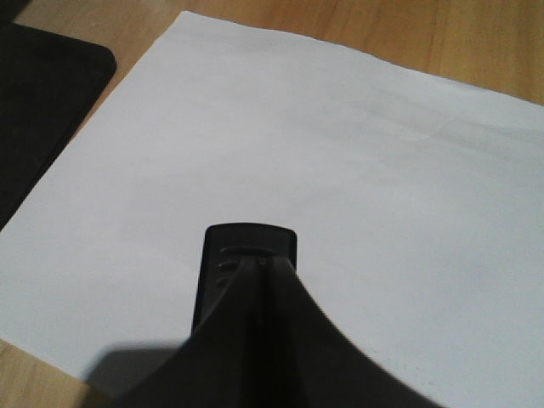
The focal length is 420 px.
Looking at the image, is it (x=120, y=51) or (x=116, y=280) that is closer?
(x=116, y=280)

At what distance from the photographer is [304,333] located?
8.0cm

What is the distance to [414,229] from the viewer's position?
8.22 inches

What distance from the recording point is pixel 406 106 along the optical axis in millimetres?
252

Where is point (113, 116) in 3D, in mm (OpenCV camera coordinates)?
(-89, -46, 255)

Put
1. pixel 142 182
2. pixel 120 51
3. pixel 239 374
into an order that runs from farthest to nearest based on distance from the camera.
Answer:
pixel 120 51 → pixel 142 182 → pixel 239 374

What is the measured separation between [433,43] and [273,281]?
0.233 m

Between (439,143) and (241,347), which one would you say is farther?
(439,143)

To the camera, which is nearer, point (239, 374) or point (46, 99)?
point (239, 374)

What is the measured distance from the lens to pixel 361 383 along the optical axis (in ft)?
0.208

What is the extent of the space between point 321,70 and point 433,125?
0.077 meters

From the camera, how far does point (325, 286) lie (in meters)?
0.199

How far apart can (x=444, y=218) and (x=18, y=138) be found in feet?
0.763

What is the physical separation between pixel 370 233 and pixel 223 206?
77 mm

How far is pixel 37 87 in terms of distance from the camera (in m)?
0.253

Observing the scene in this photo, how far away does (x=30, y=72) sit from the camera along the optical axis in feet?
0.847

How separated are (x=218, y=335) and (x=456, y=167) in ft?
0.625

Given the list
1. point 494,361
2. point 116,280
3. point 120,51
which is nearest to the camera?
point 494,361

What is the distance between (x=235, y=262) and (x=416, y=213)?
0.377ft

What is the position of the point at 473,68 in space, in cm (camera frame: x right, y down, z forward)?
(13.3, -7.6, 25.9)

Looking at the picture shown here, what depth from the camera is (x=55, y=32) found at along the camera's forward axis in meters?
0.288

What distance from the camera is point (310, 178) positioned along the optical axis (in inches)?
8.96

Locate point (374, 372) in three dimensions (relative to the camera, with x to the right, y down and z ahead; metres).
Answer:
(0.018, 0.029, 0.067)
